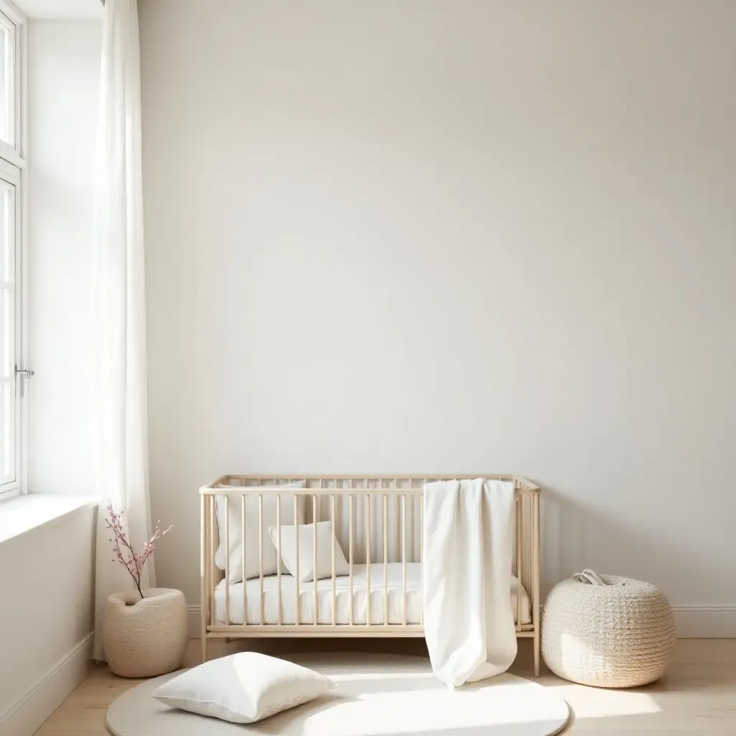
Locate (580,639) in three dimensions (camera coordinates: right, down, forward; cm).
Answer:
(73, 94, 278)

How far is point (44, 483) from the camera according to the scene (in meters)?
3.14

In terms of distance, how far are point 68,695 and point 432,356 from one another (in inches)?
73.6

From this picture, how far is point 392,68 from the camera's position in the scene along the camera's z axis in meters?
3.41

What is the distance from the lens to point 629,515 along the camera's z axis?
342cm

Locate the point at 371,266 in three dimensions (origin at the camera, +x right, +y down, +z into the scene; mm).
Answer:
(14, -433, 3420)

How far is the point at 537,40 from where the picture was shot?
3.41 m

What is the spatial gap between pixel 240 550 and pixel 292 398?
691 mm

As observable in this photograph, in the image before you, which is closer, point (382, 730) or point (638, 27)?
point (382, 730)

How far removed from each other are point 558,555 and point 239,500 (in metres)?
1.36

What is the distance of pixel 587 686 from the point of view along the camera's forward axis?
280 centimetres

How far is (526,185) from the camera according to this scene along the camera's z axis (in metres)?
3.42

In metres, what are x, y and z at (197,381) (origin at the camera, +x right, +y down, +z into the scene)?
(-0.73, 0.06, 3.42)

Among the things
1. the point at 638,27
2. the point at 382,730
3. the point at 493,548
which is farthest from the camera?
the point at 638,27

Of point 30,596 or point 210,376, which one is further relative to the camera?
point 210,376

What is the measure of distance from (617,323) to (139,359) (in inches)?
78.2

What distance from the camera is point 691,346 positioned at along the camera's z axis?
11.2ft

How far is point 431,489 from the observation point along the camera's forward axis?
290 cm

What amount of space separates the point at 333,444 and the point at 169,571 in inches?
34.7

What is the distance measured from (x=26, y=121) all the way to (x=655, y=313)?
268cm

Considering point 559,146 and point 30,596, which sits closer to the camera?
point 30,596

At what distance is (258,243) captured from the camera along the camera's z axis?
3422 mm

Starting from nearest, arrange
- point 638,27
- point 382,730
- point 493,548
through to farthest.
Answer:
1. point 382,730
2. point 493,548
3. point 638,27
